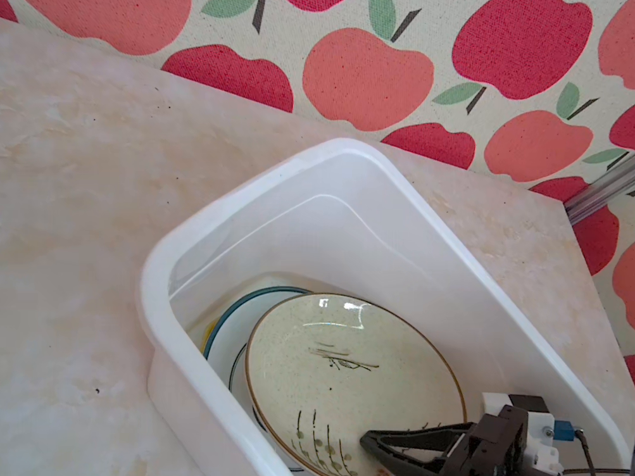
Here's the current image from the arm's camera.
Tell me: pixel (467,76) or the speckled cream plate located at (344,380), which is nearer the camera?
speckled cream plate located at (344,380)
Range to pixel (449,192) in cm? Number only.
70.0
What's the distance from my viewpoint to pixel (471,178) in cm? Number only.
74.9
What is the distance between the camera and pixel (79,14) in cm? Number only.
48.4
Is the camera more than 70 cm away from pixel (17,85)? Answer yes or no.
no
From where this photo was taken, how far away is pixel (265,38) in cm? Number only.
54.0
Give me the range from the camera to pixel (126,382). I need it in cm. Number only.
34.0
